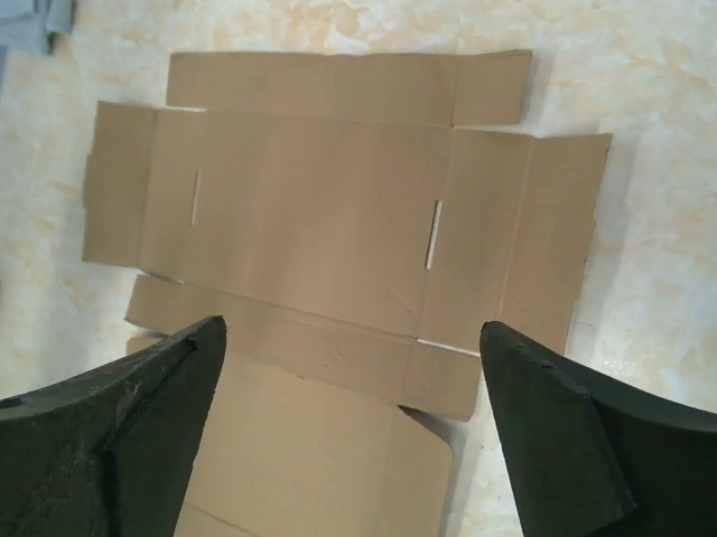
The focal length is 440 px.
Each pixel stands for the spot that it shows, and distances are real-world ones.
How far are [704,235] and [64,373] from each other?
0.670 m

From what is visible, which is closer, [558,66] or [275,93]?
[558,66]

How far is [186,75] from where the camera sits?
0.460 meters

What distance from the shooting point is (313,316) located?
416mm

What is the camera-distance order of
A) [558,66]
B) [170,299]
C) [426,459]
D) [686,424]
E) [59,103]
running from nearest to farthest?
[686,424], [558,66], [426,459], [170,299], [59,103]

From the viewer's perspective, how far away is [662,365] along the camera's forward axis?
0.318 metres

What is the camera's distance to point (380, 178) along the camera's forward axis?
0.389 m

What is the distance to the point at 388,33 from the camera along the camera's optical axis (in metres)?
0.382

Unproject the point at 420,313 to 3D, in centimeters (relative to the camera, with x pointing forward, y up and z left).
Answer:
(38.0, -3.6, -5.4)

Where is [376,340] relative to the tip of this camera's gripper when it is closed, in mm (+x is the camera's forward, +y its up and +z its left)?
(245, -41, -20)

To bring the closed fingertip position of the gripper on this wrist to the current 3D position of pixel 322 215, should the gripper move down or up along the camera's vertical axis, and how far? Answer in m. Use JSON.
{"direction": "up", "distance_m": 0.073}

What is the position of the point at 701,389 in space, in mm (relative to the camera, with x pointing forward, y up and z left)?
(310, -84, -245)

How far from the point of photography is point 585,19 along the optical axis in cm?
32.8

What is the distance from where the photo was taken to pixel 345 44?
1.300ft

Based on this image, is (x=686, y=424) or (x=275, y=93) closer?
(x=686, y=424)

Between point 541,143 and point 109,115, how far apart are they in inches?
18.32

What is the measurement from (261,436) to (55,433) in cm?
40.2

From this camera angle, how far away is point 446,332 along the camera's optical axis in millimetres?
373

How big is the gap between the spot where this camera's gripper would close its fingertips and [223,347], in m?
0.044

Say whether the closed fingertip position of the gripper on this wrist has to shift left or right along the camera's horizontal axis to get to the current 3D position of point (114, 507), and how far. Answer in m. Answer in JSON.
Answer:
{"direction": "left", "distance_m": 0.043}

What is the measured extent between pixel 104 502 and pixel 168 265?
0.430 meters

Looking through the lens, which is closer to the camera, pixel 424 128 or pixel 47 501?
pixel 47 501

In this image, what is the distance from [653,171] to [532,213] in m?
0.087

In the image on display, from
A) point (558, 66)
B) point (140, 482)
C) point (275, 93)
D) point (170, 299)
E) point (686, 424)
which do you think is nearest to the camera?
point (686, 424)

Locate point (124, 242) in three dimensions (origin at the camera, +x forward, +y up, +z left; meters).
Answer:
(0.497, 0.034, 0.266)

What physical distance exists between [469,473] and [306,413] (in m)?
0.157

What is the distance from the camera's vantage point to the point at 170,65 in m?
0.467
